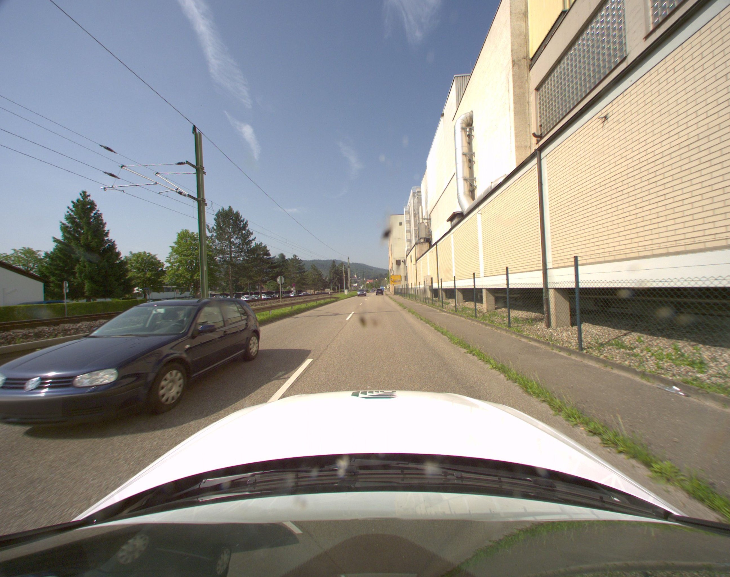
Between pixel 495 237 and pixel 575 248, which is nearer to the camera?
pixel 575 248

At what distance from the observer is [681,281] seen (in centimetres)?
413

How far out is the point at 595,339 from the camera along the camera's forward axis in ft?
19.5

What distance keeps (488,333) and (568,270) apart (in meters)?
2.73

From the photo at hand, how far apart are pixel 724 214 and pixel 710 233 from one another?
0.91 ft

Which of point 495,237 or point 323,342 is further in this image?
point 495,237

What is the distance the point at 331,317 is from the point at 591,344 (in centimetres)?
1191

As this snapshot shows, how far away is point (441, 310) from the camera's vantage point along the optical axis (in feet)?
53.2

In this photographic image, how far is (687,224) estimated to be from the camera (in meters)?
4.02

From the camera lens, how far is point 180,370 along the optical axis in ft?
13.1

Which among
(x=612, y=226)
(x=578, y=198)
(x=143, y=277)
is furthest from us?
(x=143, y=277)

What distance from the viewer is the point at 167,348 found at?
408 centimetres

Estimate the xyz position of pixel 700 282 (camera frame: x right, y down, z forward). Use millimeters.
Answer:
(4683, -60, 3878)

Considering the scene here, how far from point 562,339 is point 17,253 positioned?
2594 inches

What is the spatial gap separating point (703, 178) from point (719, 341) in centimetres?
307

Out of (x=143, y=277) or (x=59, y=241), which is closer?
(x=59, y=241)

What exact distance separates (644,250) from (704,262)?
36.5 inches

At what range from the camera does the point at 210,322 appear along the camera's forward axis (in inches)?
243

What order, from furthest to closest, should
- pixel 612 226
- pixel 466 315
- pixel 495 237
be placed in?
pixel 466 315 → pixel 495 237 → pixel 612 226

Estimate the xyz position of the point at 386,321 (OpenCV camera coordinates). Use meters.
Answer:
(0.77, 1.60, 12.91)

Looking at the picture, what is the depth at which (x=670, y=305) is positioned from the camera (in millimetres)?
6801

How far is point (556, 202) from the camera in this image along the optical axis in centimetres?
700

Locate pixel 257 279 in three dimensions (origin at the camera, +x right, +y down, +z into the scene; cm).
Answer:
(-2364, -164, 5728)
